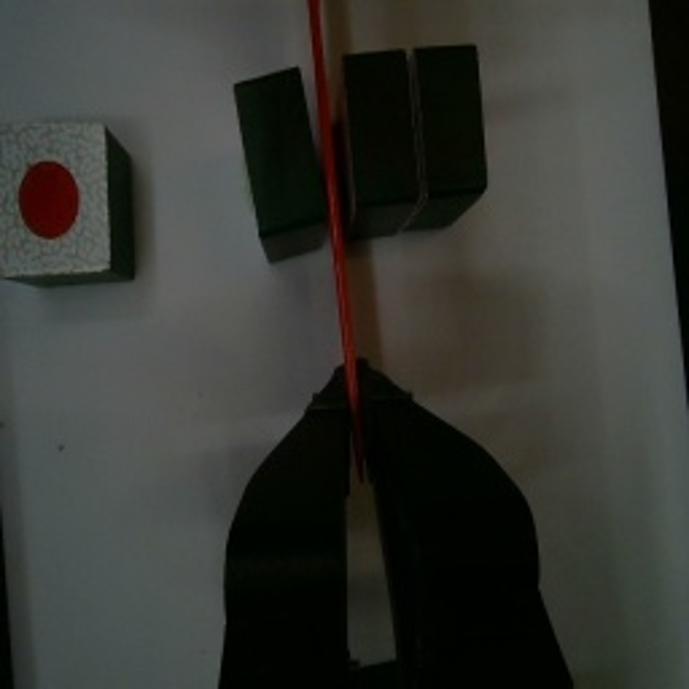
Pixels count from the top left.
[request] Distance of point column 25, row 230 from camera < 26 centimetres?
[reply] Yes.
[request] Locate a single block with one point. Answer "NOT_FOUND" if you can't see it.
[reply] column 270, row 162
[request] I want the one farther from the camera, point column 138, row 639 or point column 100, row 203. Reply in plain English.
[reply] It's point column 138, row 639.
